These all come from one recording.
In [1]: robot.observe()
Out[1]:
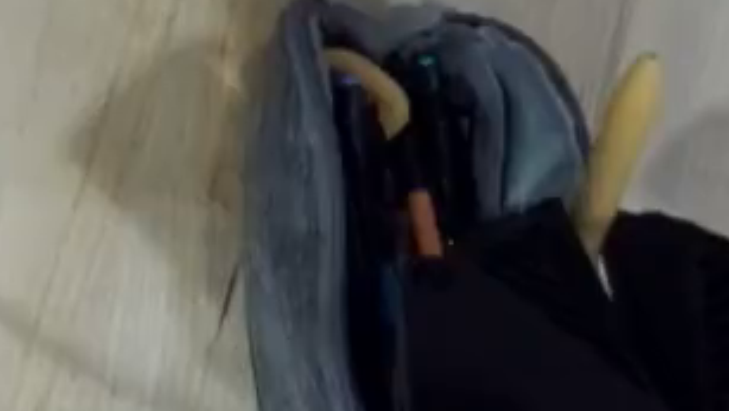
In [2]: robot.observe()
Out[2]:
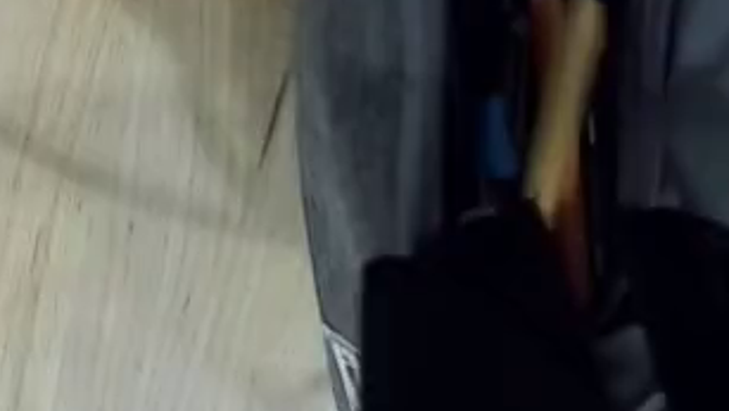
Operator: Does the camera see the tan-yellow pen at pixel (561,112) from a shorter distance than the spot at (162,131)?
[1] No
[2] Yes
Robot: 2
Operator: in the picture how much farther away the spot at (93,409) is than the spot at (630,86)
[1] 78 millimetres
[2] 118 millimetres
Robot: 1
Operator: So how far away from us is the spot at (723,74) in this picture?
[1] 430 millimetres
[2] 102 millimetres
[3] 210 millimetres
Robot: 3
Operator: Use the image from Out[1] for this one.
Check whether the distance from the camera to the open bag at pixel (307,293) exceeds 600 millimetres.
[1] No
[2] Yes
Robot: 1
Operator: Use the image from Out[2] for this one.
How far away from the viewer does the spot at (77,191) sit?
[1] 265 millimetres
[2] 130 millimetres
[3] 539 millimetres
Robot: 1
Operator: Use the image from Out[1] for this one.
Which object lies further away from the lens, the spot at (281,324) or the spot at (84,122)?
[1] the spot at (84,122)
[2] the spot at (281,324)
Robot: 1
